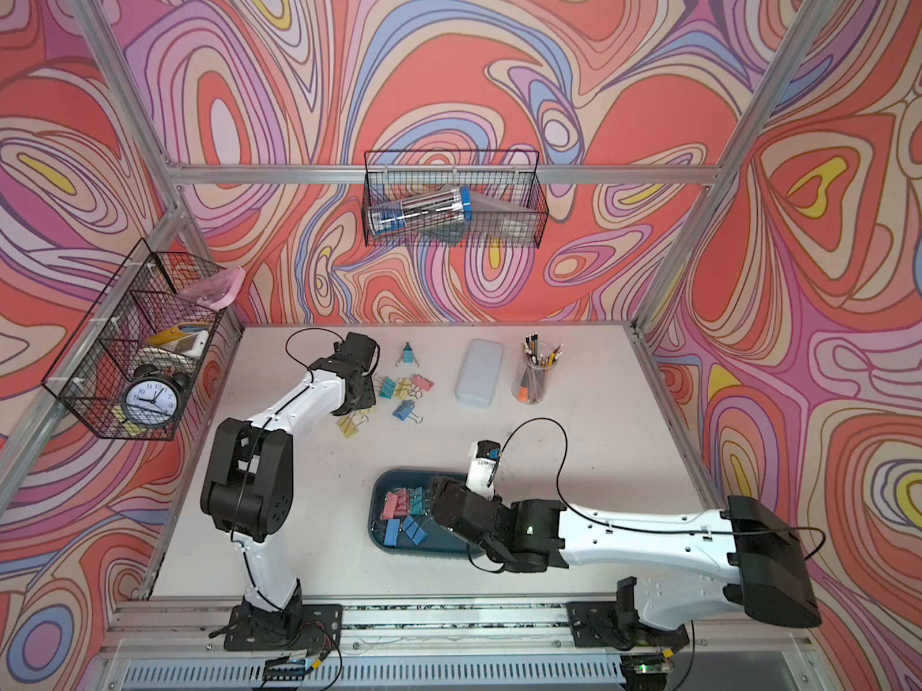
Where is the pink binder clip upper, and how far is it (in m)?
(424, 384), 1.079 m
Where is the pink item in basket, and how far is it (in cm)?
(216, 291), 78.6 cm
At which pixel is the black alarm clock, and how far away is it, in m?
(151, 400), 0.686 m
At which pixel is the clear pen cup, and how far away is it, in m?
(536, 360), 0.933 m
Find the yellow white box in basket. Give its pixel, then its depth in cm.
(191, 340), 74.8 cm
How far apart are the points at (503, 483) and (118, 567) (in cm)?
76.0
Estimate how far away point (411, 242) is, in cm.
106.9
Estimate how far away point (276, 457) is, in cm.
49.0
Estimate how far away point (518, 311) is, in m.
1.240
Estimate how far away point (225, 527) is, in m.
0.526
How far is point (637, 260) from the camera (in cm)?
111.5
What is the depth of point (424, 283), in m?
1.168
